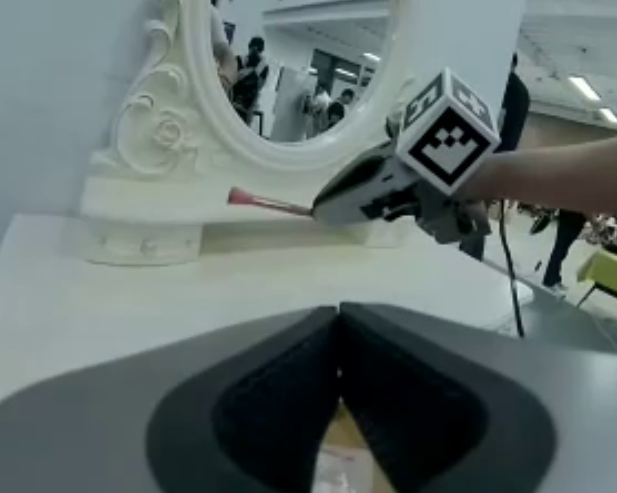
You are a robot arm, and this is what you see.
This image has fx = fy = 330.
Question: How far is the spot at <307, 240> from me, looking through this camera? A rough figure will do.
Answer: 75 cm.

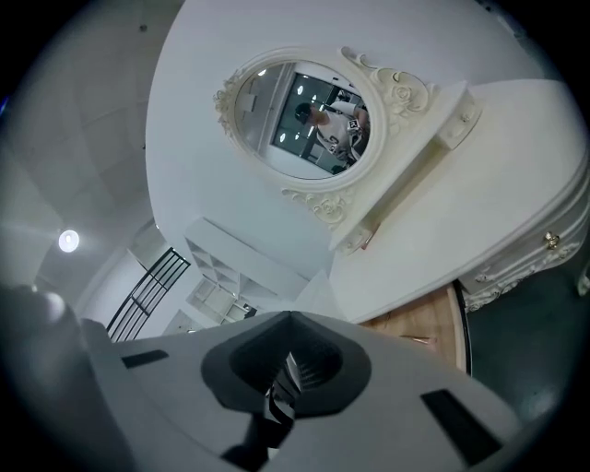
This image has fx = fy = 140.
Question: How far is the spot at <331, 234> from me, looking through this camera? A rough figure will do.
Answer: 77 cm.

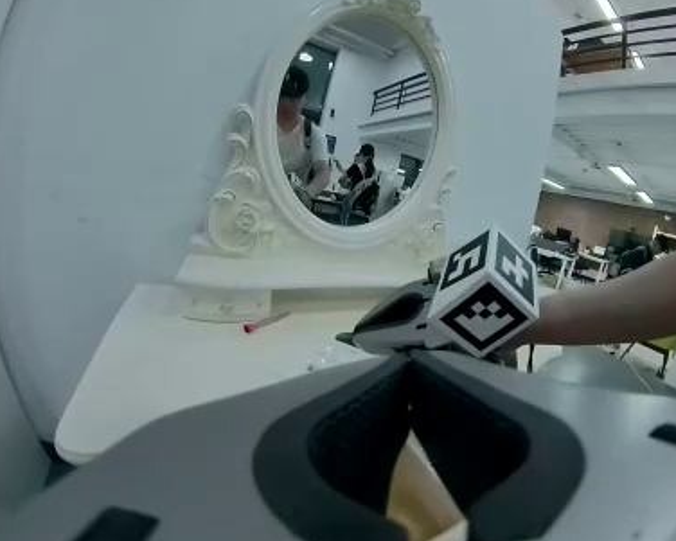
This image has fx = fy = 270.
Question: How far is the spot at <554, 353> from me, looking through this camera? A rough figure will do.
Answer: 56 cm.

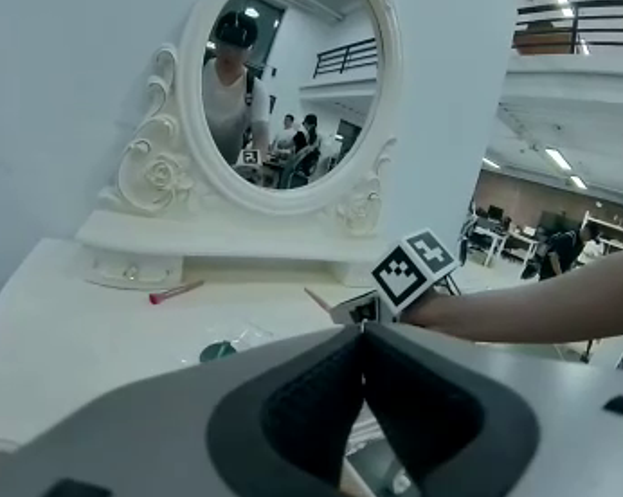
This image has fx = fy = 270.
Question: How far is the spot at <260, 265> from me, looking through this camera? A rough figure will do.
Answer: 67 cm.

